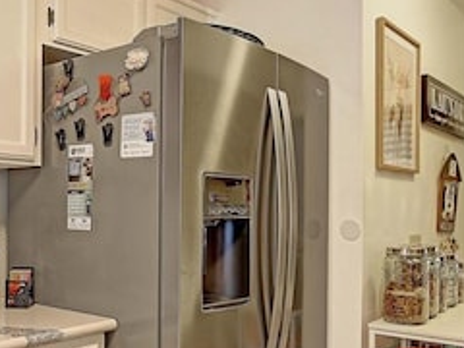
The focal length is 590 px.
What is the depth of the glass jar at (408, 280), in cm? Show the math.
Edges: (406, 245), (406, 324)
Physical span: about 31.5 cm
Span in pixels = 324 - 245 = 79 px
Depth = focal length * physical span / span in pixels = 590 * 31.5 / 79 = 235.3 cm
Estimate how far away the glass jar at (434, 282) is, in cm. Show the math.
Edges: (434, 246), (436, 316)
Physical span: about 29.4 cm
Span in pixels = sqrt((436 - 434)^2 + (316 - 246)^2) = 70 px
Depth = focal length * physical span / span in pixels = 590 * 29.4 / 70 = 247.8 cm
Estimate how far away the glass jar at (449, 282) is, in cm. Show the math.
Edges: (450, 253), (450, 307)
Physical span: about 24.4 cm
Span in pixels = 307 - 253 = 54 px
Depth = focal length * physical span / span in pixels = 590 * 24.4 / 54 = 266.6 cm
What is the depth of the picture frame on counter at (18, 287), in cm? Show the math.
Edges: (20, 266), (20, 307)
Physical span: about 14.1 cm
Span in pixels = 307 - 266 = 41 px
Depth = focal length * physical span / span in pixels = 590 * 14.1 / 41 = 202.9 cm
